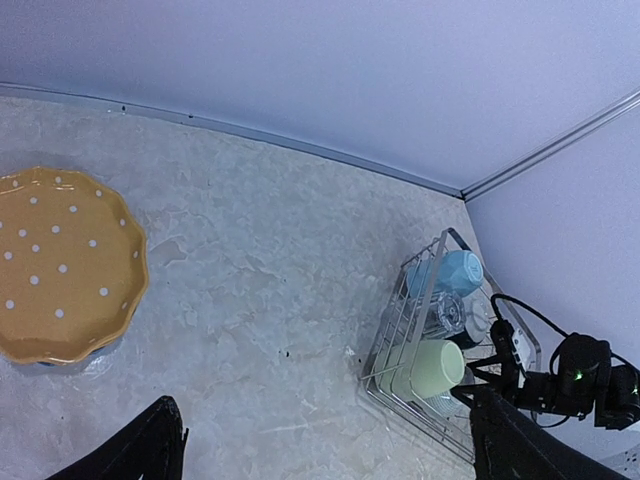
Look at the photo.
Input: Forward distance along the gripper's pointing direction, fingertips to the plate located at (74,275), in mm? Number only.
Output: 160
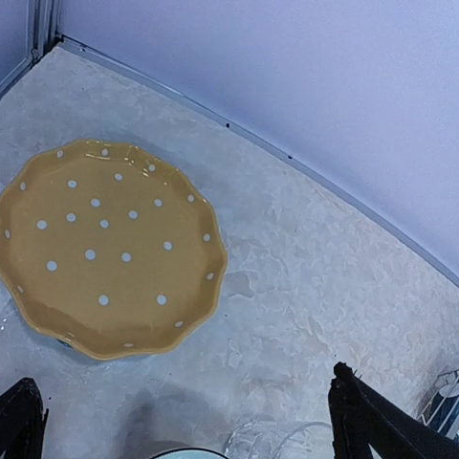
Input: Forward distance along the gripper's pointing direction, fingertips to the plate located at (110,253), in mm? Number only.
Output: 170
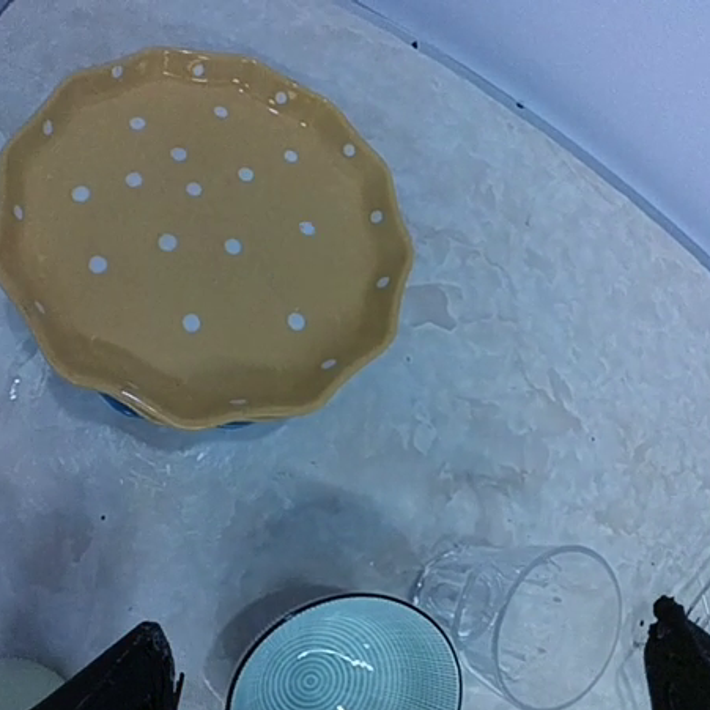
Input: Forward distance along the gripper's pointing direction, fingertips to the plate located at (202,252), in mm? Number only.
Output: 166
